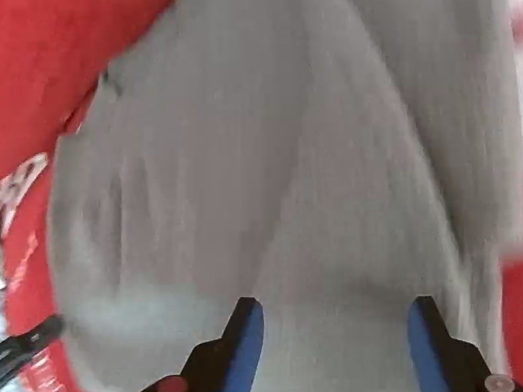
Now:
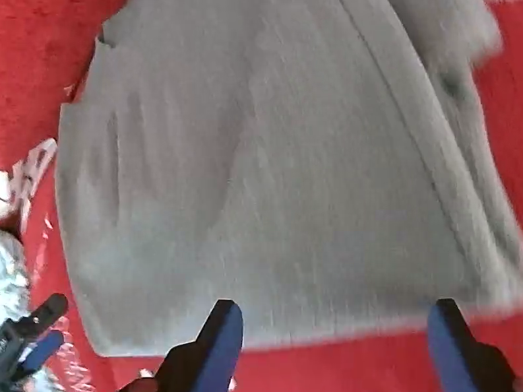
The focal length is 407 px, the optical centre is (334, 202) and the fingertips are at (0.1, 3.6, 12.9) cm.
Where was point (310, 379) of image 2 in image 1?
out of view
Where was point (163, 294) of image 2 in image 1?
[160, 358]
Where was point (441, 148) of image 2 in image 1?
[455, 304]
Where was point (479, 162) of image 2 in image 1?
[489, 338]
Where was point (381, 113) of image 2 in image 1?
[404, 279]
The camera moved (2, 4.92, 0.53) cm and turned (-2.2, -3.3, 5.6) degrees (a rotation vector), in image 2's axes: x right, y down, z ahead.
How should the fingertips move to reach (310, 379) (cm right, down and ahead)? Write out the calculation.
In image 1: out of view, so can't triangulate
Depth by eye: about 18.7 cm
Right of the camera: about -1.2 cm
Down from the camera: about 8.7 cm
Offset = (right, down, depth) - fingertips = (-1.2, 8.7, 18.7) - (0.1, 3.6, 12.9) = (-1.3, 5.1, 5.8) cm
Between the fingers? no
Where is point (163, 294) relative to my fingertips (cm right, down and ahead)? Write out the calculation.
In image 1: (160, 358)
Lens distortion: too large to triangulate
Depth by eye: about 23.7 cm
Right of the camera: about -10.8 cm
Down from the camera: about 5.8 cm
Offset = (right, down, depth) - fingertips = (-10.8, 5.8, 23.7) - (0.1, 3.6, 12.9) = (-10.9, 2.2, 10.8) cm
Between the fingers? no
